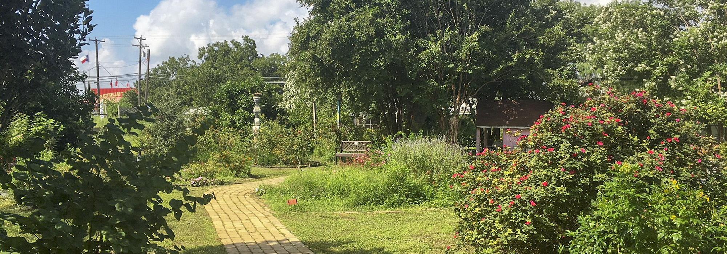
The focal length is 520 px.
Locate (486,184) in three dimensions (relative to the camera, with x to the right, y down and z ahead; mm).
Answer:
(1336, 622, 5617)

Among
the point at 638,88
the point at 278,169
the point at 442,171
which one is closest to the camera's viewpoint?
the point at 442,171

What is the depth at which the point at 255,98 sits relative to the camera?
21.5 metres

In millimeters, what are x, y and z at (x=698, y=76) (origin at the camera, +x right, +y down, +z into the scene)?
(11901, -1789, 18375)

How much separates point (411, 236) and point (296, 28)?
571 inches

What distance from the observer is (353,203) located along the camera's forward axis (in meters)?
9.20

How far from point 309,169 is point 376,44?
5.31 meters

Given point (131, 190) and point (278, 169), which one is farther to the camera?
point (278, 169)

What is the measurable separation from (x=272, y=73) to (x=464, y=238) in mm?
57574

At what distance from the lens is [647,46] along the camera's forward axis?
63.7ft

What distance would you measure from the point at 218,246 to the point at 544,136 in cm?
390

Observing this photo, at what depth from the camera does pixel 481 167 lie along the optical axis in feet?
20.0

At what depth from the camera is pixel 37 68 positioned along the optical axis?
3.94 m

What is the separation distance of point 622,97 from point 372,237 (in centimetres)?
339

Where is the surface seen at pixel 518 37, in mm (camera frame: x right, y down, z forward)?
(5405, -3111, 18031)

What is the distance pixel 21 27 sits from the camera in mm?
3787

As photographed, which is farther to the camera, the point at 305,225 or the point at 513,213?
the point at 305,225

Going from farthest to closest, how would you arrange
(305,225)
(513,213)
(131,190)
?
1. (305,225)
2. (513,213)
3. (131,190)

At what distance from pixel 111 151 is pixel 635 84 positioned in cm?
2125

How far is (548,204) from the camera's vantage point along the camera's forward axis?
4918mm

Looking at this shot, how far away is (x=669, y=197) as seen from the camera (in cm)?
393

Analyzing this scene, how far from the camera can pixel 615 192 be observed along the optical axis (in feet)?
13.4

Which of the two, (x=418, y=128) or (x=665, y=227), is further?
(x=418, y=128)
